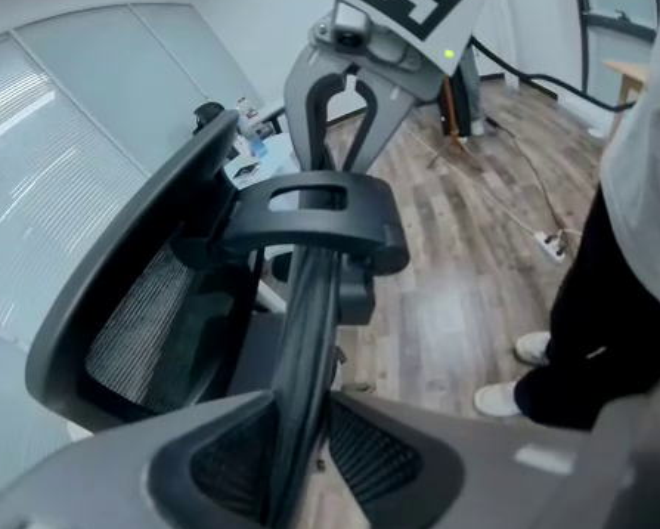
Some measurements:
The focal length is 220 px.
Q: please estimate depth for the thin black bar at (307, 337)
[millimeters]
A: 106 millimetres
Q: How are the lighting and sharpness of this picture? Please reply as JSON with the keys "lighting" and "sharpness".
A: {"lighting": "bright indoor light", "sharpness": "slightly soft"}
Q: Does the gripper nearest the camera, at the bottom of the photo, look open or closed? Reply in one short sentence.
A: It looks closed around a dark part of the chair.
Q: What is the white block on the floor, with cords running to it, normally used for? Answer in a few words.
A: Supplying power to plugged-in devices
